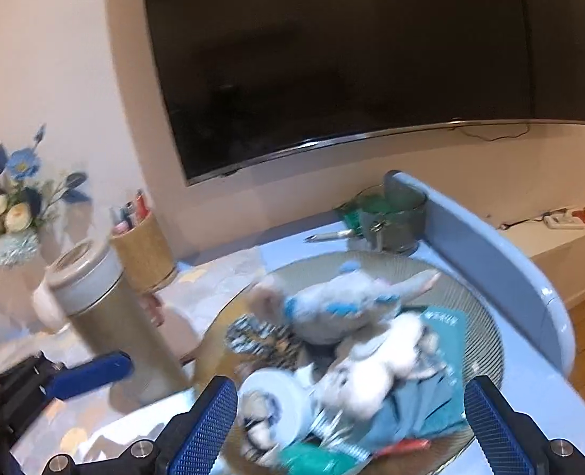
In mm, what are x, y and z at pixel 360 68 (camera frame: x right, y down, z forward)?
(87, -248, 424)

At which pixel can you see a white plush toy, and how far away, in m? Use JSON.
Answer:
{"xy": [382, 372], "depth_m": 0.195}

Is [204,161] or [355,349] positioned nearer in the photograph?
[355,349]

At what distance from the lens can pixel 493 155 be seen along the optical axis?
0.638 m

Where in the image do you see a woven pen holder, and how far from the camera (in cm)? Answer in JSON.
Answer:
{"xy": [143, 244], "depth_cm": 48.8}

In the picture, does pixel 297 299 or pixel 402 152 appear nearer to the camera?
pixel 297 299

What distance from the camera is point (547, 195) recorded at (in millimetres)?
729

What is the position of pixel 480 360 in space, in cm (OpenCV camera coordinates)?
(15.4, 9.9, 22.5)

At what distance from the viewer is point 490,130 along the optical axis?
0.603 m

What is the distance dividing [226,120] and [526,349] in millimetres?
462

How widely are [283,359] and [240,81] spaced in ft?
1.143

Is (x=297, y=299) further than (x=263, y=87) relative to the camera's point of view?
No

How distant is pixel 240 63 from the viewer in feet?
1.294

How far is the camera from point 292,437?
0.212m

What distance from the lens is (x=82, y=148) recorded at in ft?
1.537

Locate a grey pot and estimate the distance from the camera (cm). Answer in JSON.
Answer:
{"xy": [393, 223], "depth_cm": 42.0}

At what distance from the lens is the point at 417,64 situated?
43.2 cm

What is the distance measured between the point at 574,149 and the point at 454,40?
0.606m

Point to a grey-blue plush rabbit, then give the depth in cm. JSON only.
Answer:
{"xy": [345, 303], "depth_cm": 19.7}

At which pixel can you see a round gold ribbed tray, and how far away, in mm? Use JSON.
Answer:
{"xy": [484, 324], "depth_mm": 242}

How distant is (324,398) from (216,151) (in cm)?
34.8

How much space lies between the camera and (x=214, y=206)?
0.579m

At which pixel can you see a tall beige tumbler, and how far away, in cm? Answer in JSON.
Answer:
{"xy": [116, 319], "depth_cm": 22.8}
